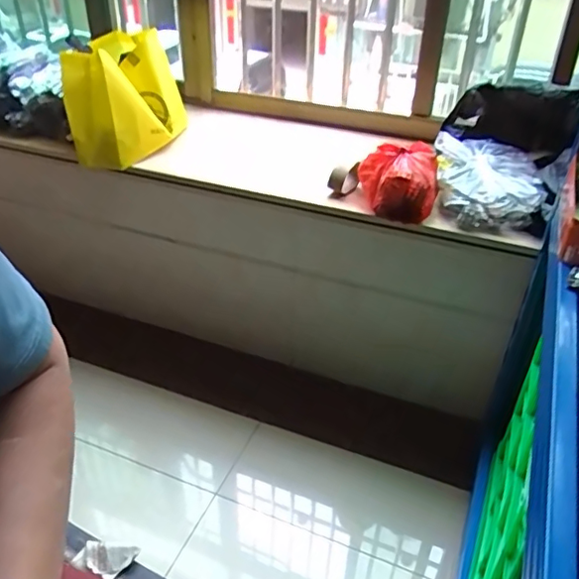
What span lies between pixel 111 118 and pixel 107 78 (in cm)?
8.7

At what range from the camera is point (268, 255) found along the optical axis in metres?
1.328

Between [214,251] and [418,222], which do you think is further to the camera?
[214,251]

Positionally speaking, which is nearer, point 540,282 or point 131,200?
point 540,282

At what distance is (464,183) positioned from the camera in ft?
3.586

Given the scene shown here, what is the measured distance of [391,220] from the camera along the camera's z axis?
43.15 inches

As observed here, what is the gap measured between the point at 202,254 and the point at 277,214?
27.2 centimetres

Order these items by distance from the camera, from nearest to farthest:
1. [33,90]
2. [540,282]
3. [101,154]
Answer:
1. [540,282]
2. [101,154]
3. [33,90]

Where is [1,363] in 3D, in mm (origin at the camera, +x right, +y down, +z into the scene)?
(-156, 40, 301)

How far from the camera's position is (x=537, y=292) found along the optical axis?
1046 mm

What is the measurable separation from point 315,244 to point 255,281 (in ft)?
0.765

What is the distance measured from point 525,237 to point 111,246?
1.050 metres

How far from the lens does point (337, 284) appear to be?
4.174 feet

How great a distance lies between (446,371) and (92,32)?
1550 mm

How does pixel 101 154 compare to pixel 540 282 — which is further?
pixel 101 154

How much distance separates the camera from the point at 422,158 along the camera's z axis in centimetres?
111.7

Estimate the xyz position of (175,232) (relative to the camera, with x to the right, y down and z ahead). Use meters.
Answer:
(-0.291, -0.146, 1.425)

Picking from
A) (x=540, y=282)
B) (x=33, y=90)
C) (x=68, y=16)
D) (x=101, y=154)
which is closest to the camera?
(x=540, y=282)

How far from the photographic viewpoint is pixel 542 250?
39.71 inches

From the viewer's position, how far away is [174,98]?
1.466 metres

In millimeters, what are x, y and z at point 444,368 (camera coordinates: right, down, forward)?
(363, 184, 1300)

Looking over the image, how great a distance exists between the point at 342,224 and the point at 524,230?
1.160 feet

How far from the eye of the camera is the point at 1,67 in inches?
57.40
